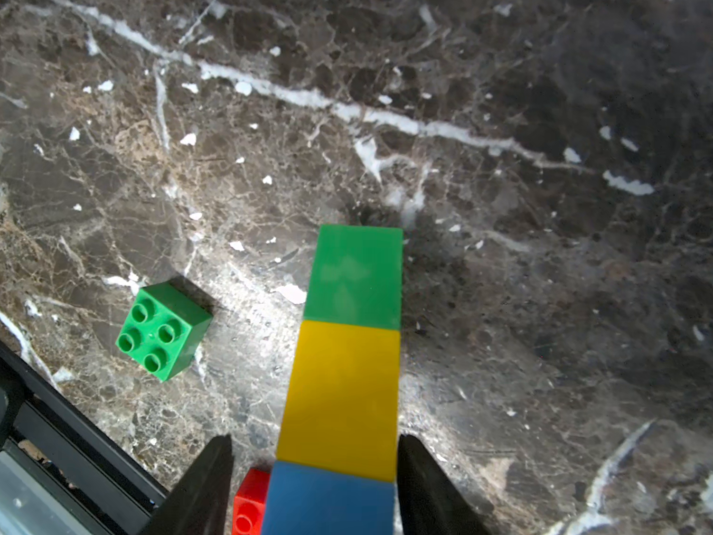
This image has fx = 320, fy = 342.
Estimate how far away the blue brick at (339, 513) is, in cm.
7.2
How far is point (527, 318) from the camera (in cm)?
13.5
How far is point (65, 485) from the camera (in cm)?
20.2
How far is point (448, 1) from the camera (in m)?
0.130
